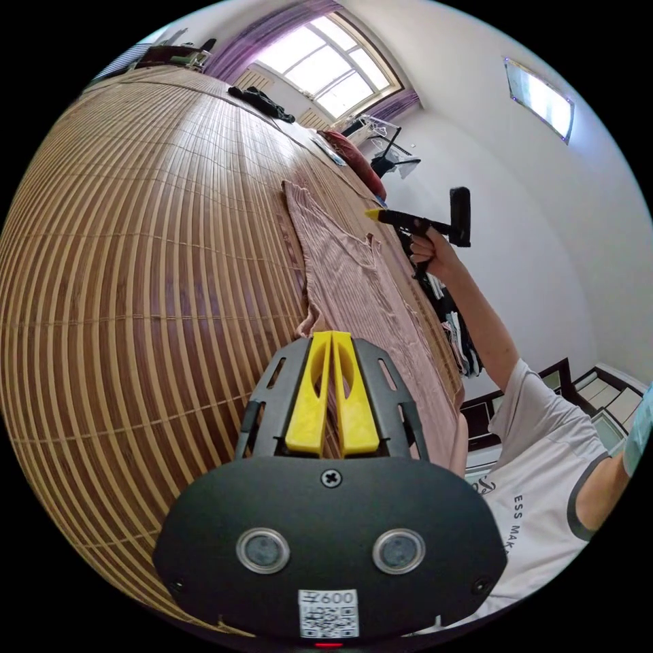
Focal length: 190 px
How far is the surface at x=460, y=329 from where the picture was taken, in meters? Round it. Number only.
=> 1.04
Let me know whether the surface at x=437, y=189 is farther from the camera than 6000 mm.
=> No.
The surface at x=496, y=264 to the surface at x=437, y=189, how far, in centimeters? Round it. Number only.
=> 182
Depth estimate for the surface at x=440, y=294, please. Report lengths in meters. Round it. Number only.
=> 1.22
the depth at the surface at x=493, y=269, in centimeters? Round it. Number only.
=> 251
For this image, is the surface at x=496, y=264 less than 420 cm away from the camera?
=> Yes.
